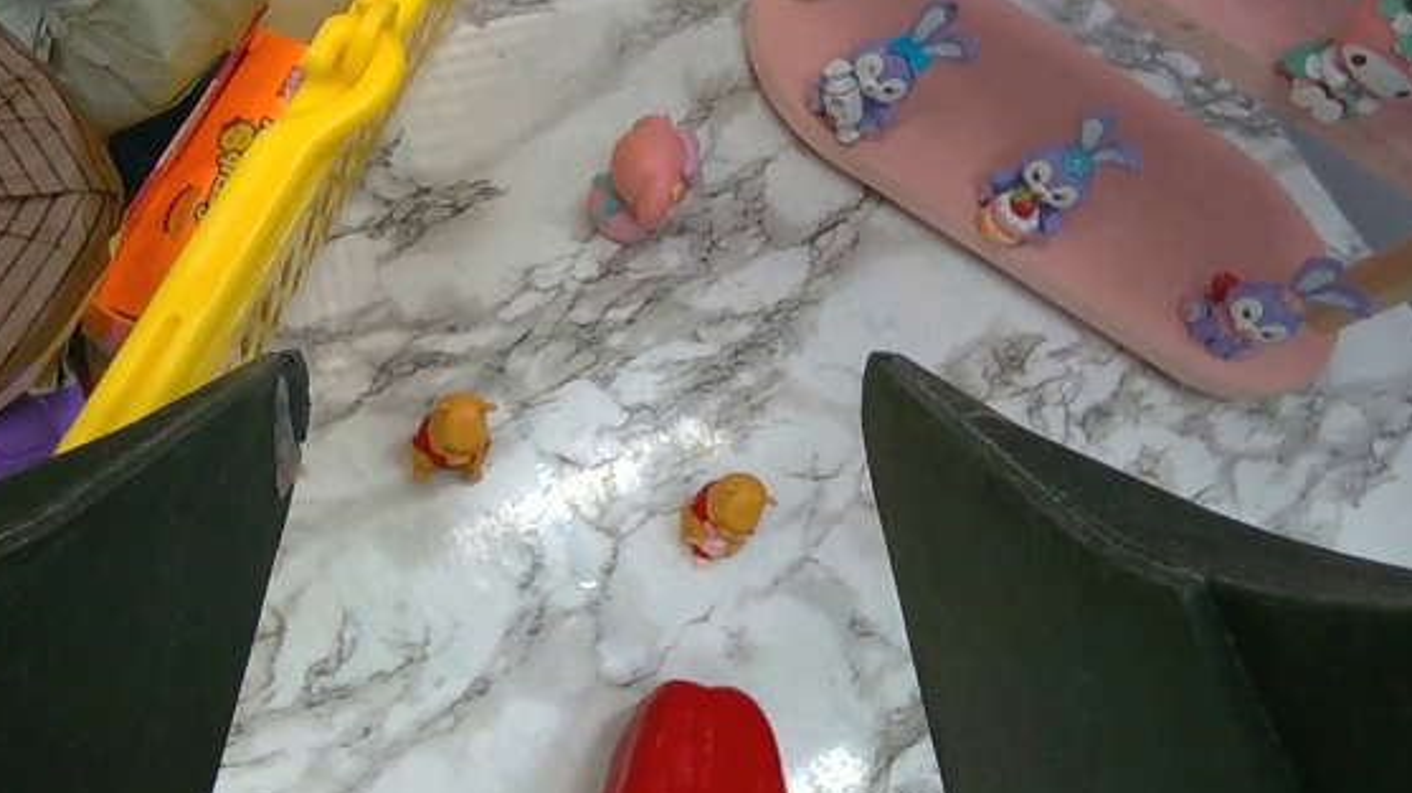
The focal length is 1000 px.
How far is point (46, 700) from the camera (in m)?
0.09
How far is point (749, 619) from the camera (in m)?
0.43
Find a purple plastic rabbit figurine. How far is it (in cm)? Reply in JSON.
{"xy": [1238, 317], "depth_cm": 51.2}
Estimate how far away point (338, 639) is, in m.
0.38
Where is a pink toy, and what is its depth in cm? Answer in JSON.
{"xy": [652, 176], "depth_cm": 45.4}
